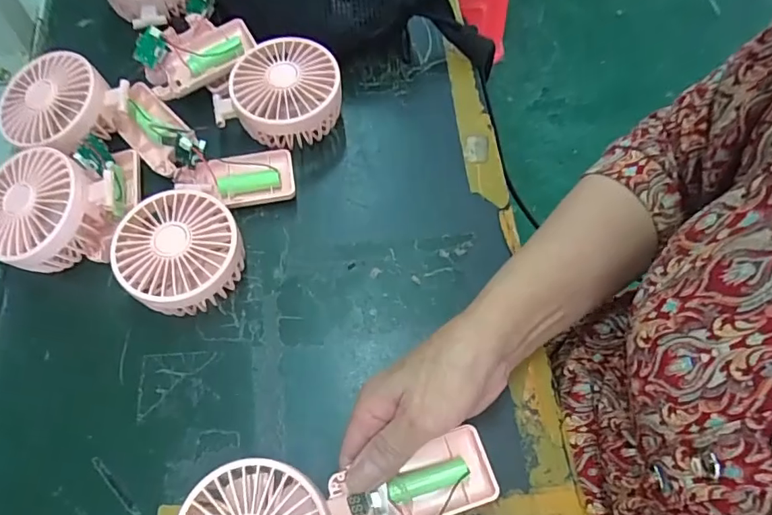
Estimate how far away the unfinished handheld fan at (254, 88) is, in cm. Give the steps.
Opposite edges: (136, 46), (342, 105)
True size ≈ 17.3 cm
Apparent size = √((342 - 136)² + (105 - 46)²) = 214 px
Focal length ≈ 510 px
Distance from the camera = focal length · true size / apparent size = 510 · 17.3 / 214 = 41.2 cm
